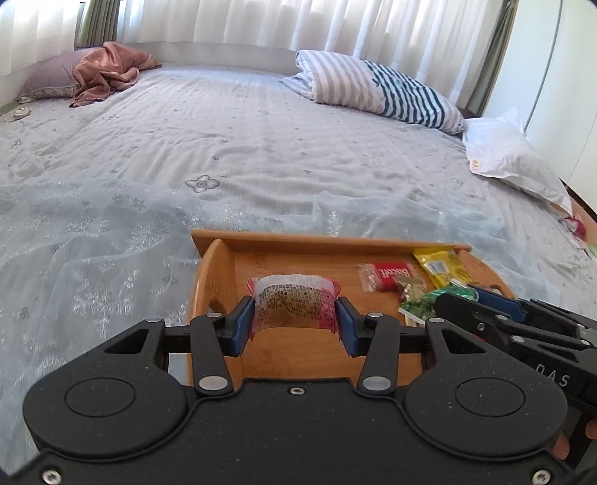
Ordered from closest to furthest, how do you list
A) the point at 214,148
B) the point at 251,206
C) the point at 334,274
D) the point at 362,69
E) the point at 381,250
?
1. the point at 334,274
2. the point at 381,250
3. the point at 251,206
4. the point at 214,148
5. the point at 362,69

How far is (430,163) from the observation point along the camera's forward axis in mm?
739

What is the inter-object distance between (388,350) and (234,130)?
56.3cm

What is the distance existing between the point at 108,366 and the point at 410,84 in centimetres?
149.5

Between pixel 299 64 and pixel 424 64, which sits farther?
pixel 424 64

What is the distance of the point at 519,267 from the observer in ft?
1.266

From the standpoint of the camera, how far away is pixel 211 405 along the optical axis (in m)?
0.052

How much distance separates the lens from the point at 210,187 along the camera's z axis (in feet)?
1.187

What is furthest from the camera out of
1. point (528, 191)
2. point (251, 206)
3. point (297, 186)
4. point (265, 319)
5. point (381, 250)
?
point (528, 191)

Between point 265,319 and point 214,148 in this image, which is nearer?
point 265,319

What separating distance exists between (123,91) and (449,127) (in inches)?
56.52

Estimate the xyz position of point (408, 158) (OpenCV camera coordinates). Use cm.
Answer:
(30.3, -20.9, 70.2)

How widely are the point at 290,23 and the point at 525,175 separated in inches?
51.67

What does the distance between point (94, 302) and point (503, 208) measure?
0.871m

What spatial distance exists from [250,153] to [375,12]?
1.357 m

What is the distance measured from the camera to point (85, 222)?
243 millimetres

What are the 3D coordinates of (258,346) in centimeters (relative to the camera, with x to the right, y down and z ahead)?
(-3.0, 8.6, 20.3)

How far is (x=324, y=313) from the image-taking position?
0.140m

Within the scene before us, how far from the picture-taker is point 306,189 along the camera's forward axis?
0.404 m

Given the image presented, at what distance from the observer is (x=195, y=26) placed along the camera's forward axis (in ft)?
3.510

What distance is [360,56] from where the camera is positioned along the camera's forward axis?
1.283 meters

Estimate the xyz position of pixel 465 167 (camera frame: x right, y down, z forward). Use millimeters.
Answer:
(597, -242, 846)

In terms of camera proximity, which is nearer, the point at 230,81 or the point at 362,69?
the point at 230,81
